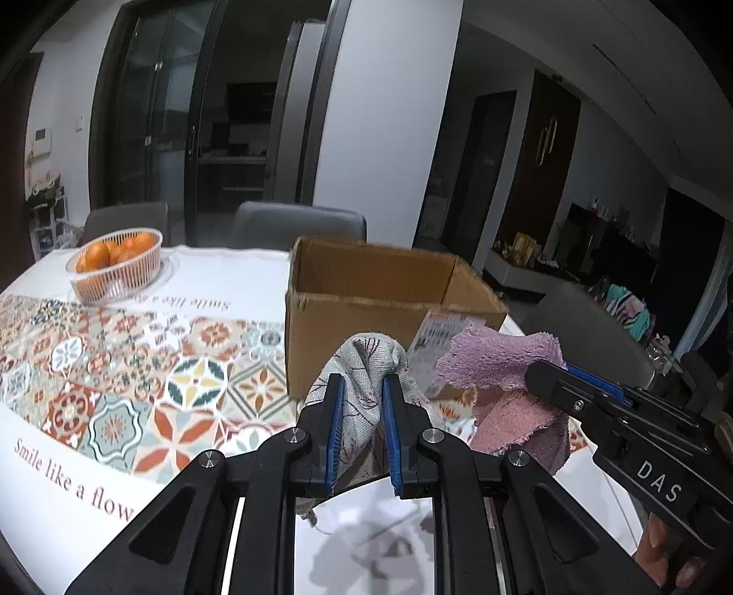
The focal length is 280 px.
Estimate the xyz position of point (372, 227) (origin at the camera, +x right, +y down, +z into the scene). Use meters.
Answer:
(0.049, -0.455, 1.488)

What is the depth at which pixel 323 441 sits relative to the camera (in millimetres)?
79

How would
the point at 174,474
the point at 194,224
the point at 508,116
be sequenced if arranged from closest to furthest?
the point at 174,474 < the point at 194,224 < the point at 508,116

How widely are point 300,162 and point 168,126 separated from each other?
0.872 meters

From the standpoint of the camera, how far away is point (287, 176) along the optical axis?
1403 millimetres

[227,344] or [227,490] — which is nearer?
[227,490]

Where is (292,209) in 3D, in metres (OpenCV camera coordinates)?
(-0.183, -0.266, 0.688)

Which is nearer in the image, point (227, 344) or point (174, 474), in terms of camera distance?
point (174, 474)

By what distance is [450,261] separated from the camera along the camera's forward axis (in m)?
0.392

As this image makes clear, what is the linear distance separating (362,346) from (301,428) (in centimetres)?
5.7

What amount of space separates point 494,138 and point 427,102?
70.78 inches

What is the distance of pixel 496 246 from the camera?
2.387m

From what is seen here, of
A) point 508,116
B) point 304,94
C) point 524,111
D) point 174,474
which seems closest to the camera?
point 174,474

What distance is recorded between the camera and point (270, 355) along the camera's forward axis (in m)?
0.374

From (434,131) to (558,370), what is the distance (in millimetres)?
1486

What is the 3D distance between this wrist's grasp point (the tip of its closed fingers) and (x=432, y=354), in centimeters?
18.1

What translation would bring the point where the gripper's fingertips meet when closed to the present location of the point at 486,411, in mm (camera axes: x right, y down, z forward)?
(79, 29, 29)

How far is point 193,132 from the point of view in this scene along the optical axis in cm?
110.4

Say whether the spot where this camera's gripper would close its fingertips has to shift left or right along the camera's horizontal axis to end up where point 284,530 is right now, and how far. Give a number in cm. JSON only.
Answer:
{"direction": "left", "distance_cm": 1.7}

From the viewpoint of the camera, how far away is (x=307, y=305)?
239 millimetres

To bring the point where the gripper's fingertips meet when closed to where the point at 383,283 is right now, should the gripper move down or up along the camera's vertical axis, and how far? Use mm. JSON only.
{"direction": "up", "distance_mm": 74}

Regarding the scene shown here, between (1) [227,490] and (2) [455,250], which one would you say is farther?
(2) [455,250]

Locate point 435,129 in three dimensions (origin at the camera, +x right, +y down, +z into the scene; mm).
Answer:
(374, -940, 1206)

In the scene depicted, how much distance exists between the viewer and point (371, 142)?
1224 mm

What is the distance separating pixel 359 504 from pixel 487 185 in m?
3.076

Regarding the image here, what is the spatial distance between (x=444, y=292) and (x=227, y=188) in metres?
3.292

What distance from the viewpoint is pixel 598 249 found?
7.789 ft
